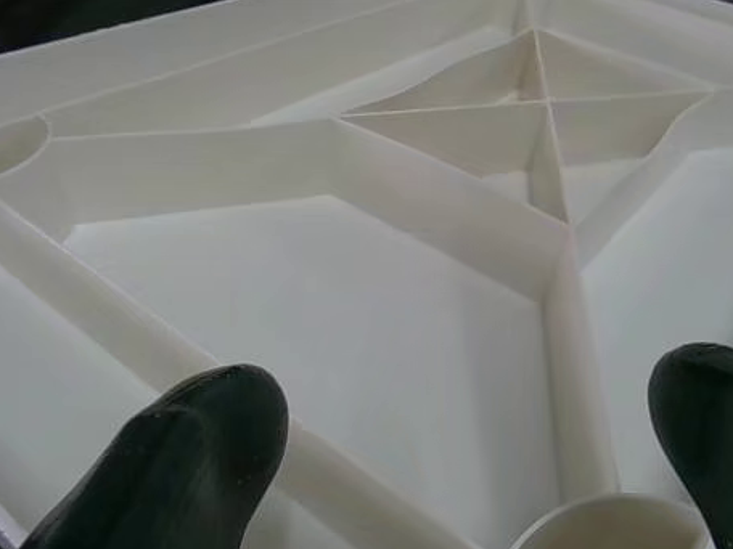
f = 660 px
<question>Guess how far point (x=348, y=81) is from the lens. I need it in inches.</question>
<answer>11 in</answer>
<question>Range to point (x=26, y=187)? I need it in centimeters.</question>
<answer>18 cm</answer>
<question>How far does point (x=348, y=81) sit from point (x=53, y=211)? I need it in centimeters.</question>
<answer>14 cm</answer>
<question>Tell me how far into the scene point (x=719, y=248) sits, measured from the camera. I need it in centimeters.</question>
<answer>19 cm</answer>
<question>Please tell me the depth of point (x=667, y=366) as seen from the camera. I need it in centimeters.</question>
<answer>9 cm</answer>
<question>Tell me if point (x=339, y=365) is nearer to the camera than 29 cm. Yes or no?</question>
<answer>yes</answer>
